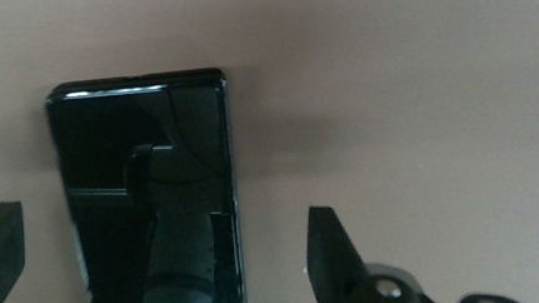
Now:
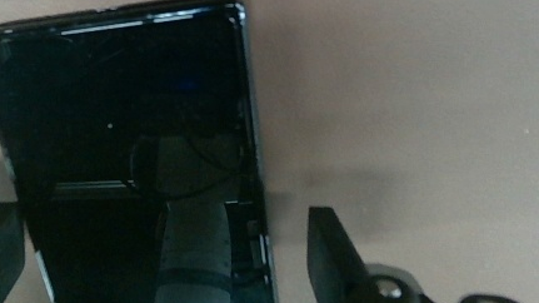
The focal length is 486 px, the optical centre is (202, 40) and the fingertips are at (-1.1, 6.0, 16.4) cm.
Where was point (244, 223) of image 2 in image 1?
[227, 232]
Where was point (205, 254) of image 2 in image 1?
[190, 260]
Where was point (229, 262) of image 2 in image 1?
[212, 268]
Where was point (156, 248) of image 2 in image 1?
[146, 253]
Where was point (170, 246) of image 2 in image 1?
[158, 252]
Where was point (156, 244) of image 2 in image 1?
[146, 250]
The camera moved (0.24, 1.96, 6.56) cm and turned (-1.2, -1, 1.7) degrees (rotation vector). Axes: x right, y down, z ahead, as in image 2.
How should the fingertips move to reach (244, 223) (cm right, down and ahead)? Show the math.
Match in image 1: (227, 232)
Lens distortion: small
Without the rotation = (227, 232) rotated by (1.2, 1, -1.7) degrees = (241, 220)
Parallax in x = 241 - 244 = -3 px, too small to triangulate
Estimated depth ≈ 14.4 cm
Right of the camera = (x - centre x) * depth / focal length = (244 - 202) * 14.4 / 486 = 1.2 cm
Down from the camera = (y - centre y) * depth / focal length = (223 - 40) * 14.4 / 486 = 5.4 cm
From the fingertips = (right, down, depth) - fingertips = (1.2, 5.4, 14.4) - (-1.1, 6.0, 16.4) = (2.3, -0.6, -2.0) cm
Between the fingers? maybe
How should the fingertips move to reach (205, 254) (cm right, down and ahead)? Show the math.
Match in image 1: (190, 260)
Lens distortion: small
Without the rotation = (190, 260) rotated by (1.2, 1, -1.7) degrees = (205, 248)
Parallax in y = 248 - 254 = -6 px, too small to triangulate
Estimated depth ≈ 14.7 cm
Right of the camera = (x - centre x) * depth / focal length = (205 - 202) * 14.7 / 486 = 0.1 cm
Down from the camera = (y - centre y) * depth / focal length = (254 - 40) * 14.7 / 486 = 6.5 cm
From the fingertips = (right, down, depth) - fingertips = (0.1, 6.5, 14.7) - (-1.1, 6.0, 16.4) = (1.2, 0.5, -1.7) cm
Between the fingers? yes
